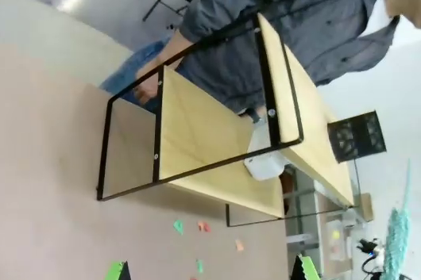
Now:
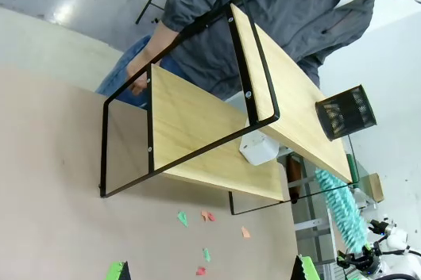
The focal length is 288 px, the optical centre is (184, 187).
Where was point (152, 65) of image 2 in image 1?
[165, 67]
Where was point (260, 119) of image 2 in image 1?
[282, 140]
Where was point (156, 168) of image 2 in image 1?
[161, 177]
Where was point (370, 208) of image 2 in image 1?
[359, 227]
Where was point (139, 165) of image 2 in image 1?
[139, 169]
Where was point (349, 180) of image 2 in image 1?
[351, 203]
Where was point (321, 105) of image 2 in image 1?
[332, 127]
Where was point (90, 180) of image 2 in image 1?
[87, 181]
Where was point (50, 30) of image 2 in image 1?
[56, 17]
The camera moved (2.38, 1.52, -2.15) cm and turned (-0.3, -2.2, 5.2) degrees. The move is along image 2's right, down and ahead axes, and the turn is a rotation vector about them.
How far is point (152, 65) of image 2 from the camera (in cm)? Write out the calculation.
Same point in image 1: (165, 67)
Lens distortion: too large to triangulate
Depth ~ 47.2 cm
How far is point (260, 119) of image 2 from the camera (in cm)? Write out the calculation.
Same point in image 1: (282, 140)
Lens distortion: too large to triangulate
Depth ~ 29.3 cm
